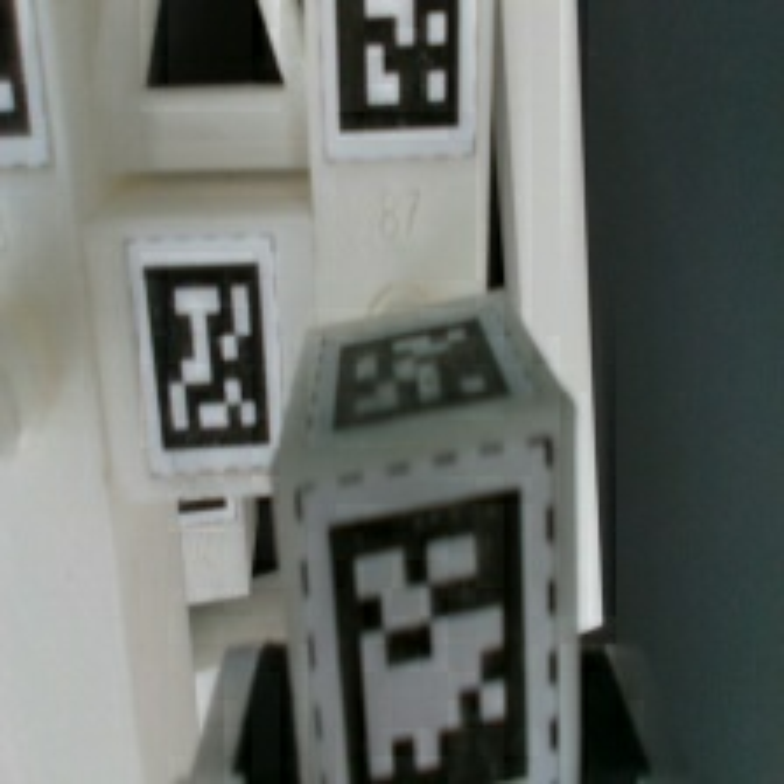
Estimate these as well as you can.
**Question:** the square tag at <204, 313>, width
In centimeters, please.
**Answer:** 2.5 cm

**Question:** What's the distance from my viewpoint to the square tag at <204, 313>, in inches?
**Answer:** Approximately 3.9 in.

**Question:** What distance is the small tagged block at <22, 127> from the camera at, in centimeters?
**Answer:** The camera is 9.1 cm from the small tagged block at <22, 127>.

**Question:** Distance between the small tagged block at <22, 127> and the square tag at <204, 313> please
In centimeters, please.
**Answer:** Best guess: 3.3 cm.

